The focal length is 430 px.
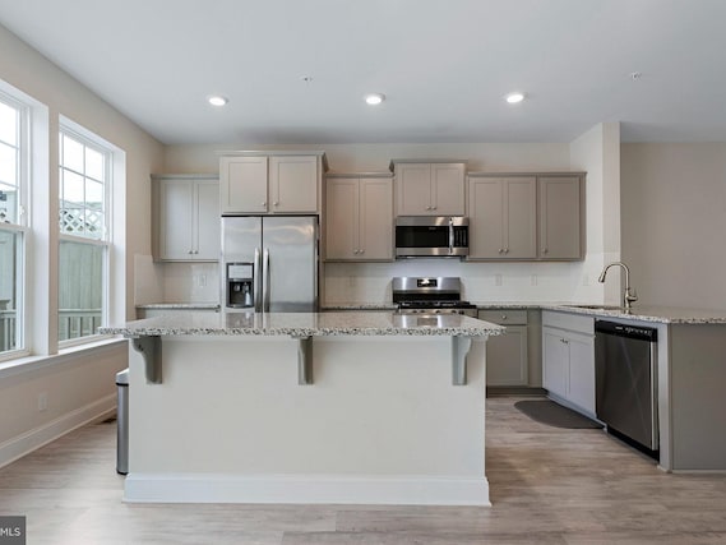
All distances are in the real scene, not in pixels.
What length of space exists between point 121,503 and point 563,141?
5.03 m

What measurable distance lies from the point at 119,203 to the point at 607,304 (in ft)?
15.5

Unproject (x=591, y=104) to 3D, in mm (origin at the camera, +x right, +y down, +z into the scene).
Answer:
(1952, -1446, 3735)

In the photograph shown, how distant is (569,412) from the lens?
3708 mm

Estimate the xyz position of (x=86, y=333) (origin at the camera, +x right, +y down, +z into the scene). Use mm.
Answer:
(-2345, 517, 3505)

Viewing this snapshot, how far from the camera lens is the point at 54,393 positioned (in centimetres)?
289

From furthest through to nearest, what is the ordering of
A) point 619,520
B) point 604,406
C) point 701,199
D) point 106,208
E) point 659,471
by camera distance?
point 701,199, point 106,208, point 604,406, point 659,471, point 619,520

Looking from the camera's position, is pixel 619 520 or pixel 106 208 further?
pixel 106 208

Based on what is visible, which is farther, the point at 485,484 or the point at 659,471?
the point at 659,471

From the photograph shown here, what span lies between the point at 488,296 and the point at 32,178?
4.25m

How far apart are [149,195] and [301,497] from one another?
11.7 ft

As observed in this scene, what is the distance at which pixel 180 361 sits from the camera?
83.6 inches

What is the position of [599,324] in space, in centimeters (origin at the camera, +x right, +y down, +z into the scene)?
(177, 39, 327)

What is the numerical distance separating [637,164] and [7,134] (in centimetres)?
574

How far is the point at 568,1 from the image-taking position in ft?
7.71

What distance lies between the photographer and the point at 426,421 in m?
2.14

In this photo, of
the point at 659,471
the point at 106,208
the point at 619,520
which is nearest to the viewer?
the point at 619,520

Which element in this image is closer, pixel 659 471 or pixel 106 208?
pixel 659 471

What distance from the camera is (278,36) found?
262cm

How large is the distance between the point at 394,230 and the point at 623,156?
268 centimetres

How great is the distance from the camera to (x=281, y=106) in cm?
369

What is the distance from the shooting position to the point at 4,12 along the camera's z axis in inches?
92.4

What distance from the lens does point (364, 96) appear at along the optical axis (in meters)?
3.51
